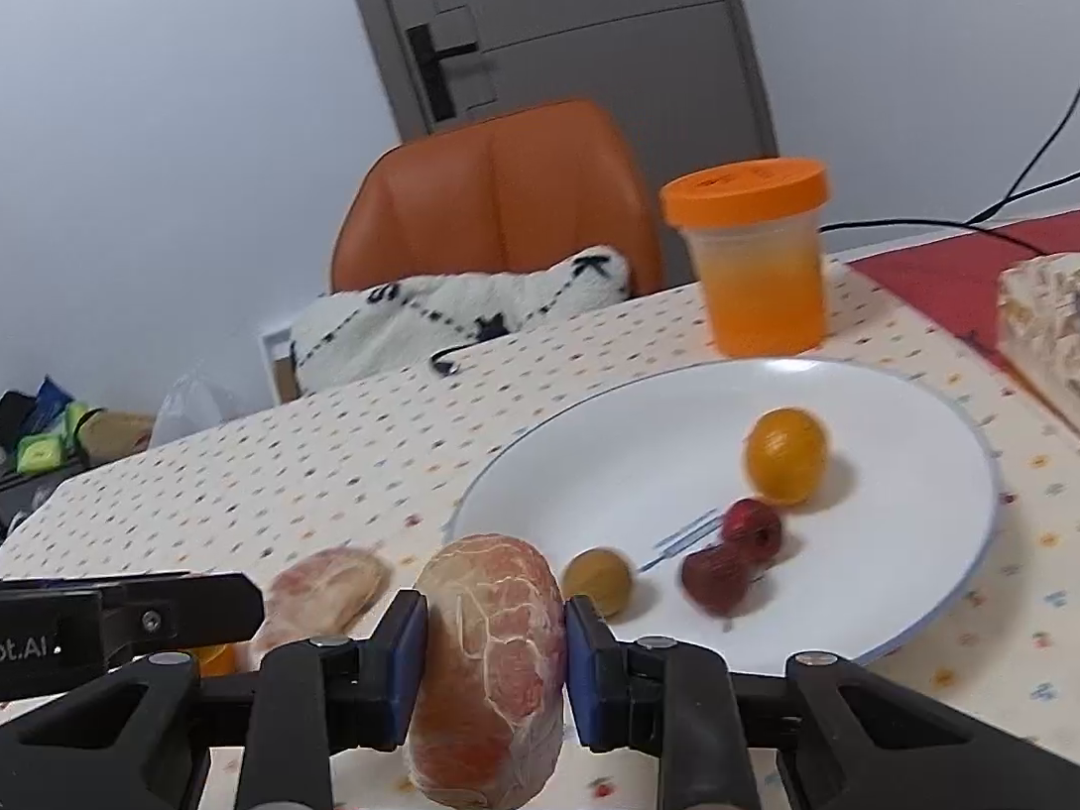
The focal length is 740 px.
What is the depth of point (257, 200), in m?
1.71
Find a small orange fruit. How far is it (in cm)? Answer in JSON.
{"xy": [784, 453], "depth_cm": 27.5}
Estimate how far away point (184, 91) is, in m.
1.57
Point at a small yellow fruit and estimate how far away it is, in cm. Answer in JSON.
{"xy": [597, 574], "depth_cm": 26.0}
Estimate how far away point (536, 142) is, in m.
0.97
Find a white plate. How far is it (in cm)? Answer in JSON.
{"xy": [647, 458], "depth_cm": 34.0}
